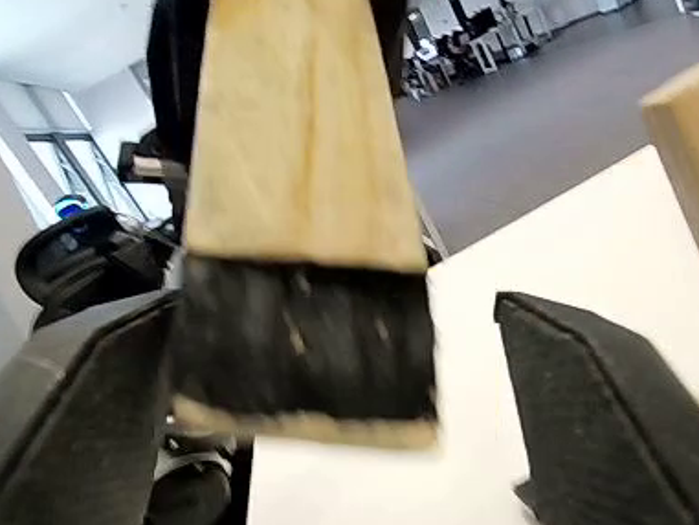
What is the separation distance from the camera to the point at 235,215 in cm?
10.6

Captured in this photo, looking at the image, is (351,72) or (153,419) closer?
(153,419)

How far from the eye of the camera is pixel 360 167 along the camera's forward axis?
11.4 centimetres

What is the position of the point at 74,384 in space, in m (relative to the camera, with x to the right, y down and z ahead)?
(-0.033, 0.014, 0.066)

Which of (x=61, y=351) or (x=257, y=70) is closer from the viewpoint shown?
(x=61, y=351)

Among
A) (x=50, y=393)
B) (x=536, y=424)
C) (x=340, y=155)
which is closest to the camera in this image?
(x=50, y=393)

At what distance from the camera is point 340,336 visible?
4.00 inches

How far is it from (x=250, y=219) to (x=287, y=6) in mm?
57

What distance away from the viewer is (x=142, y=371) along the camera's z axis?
0.084m

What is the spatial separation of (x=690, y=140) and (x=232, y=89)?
15.8 centimetres

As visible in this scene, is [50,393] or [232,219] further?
[232,219]

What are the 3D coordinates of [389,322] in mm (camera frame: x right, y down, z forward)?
(7, 11, 103)

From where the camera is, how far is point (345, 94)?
0.121 metres

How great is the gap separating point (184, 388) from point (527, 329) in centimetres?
6.0

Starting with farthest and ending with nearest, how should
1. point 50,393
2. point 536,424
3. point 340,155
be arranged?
point 340,155, point 536,424, point 50,393

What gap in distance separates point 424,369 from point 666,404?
43mm

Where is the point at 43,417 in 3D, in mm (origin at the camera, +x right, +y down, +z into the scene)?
(-34, 17, 61)

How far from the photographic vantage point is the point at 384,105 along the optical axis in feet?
0.403

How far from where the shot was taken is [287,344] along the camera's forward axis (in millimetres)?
101

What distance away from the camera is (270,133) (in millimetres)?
114

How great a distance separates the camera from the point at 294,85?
11.9 centimetres

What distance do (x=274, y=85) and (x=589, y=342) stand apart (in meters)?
0.082

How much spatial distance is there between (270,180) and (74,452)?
6.1 cm
